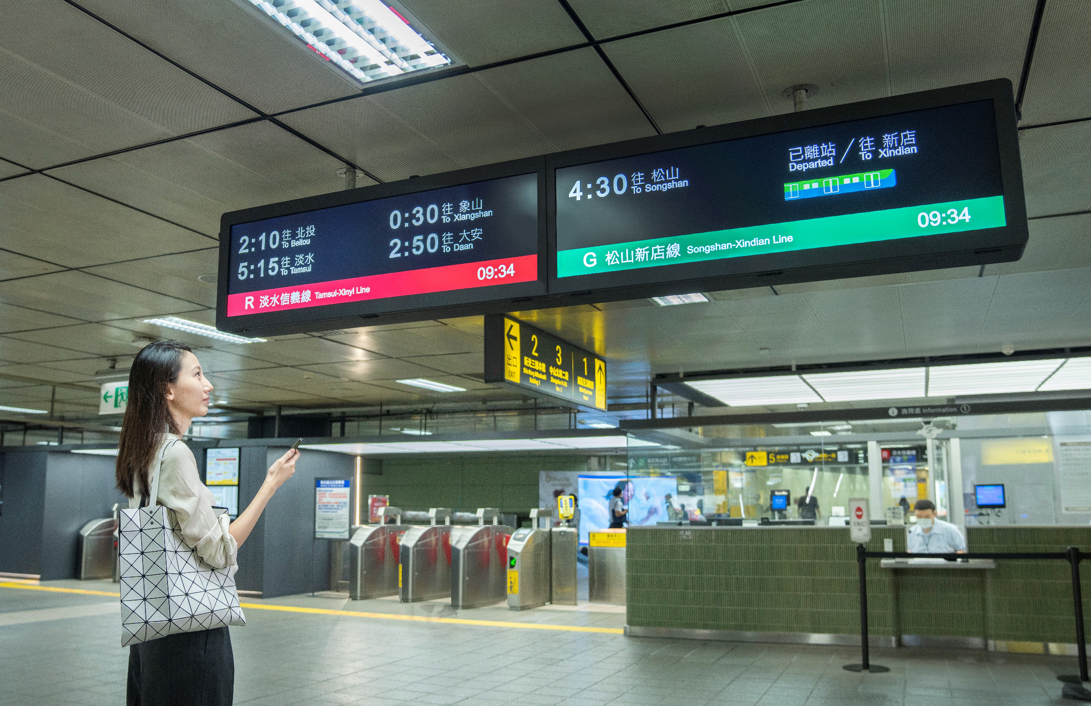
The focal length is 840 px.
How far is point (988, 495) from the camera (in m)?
7.94
